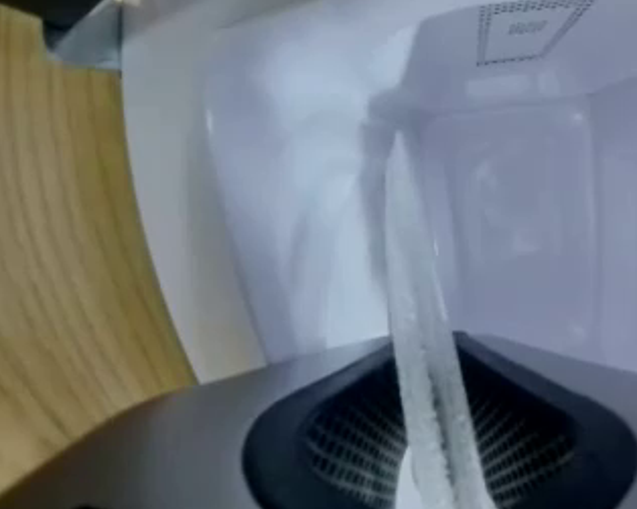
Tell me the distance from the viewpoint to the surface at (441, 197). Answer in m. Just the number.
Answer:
0.284
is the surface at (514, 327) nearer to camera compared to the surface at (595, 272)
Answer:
no
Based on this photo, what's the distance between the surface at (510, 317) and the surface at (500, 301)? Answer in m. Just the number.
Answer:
0.023
